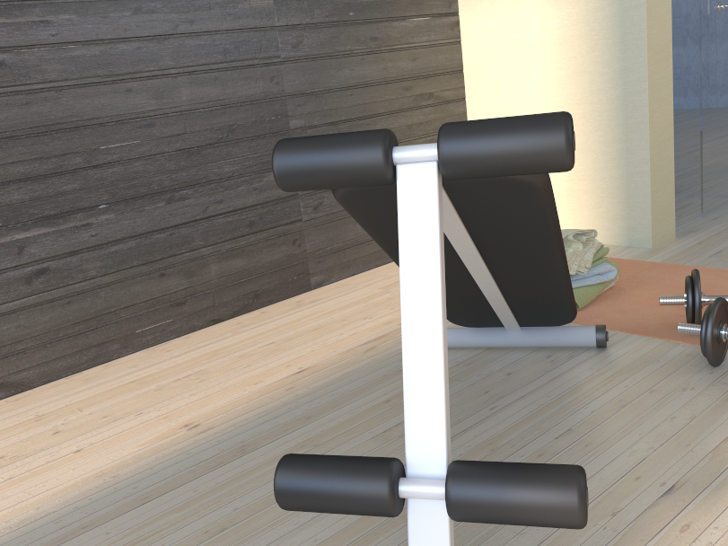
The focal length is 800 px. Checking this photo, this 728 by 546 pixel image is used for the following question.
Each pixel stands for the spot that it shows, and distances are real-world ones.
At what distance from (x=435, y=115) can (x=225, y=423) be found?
1.99m

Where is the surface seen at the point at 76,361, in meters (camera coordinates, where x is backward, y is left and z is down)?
(-2.52, 0.92, 0.28)

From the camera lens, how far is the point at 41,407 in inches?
89.6

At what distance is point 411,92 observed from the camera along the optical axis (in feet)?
11.2

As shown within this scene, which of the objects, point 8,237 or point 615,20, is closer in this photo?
point 8,237

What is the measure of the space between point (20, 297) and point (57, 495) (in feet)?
2.71

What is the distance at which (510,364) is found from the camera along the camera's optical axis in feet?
7.24

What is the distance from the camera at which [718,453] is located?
1.63m

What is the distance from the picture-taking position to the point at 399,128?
340 cm

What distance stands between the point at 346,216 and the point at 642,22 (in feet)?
4.38

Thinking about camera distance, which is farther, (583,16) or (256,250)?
(583,16)

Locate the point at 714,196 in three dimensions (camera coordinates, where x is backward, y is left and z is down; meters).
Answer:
(-3.60, -1.56, -0.34)

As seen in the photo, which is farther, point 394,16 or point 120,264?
point 394,16

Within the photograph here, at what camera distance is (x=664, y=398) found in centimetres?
190

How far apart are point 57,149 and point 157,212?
0.39m

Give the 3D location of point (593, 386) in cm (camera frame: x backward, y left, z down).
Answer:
(-201, -57, 28)

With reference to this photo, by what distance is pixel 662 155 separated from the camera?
10.4ft

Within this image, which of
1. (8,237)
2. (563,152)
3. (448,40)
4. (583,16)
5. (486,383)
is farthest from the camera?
(448,40)

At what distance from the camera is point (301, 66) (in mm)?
3006

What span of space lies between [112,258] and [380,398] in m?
1.06

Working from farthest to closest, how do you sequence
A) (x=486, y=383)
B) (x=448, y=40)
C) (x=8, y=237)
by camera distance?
(x=448, y=40)
(x=8, y=237)
(x=486, y=383)

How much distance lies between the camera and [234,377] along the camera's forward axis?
92.0 inches

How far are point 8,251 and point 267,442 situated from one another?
3.42 feet
